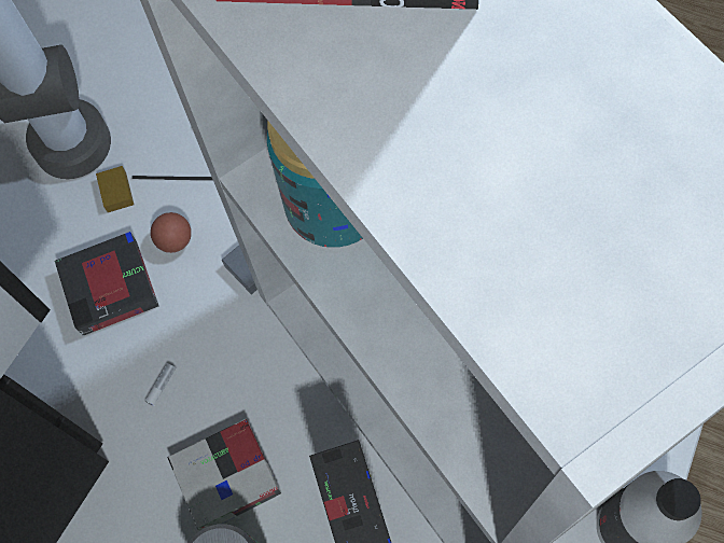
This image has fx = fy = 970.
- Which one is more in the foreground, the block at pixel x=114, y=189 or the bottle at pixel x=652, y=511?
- the bottle
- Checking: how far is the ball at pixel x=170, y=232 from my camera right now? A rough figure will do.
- 99 cm
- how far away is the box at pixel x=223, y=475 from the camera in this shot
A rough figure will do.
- 91 cm
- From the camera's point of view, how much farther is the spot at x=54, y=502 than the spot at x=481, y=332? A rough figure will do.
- 49 cm
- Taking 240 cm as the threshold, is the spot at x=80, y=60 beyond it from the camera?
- no
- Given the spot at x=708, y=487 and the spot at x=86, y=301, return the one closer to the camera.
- the spot at x=86, y=301
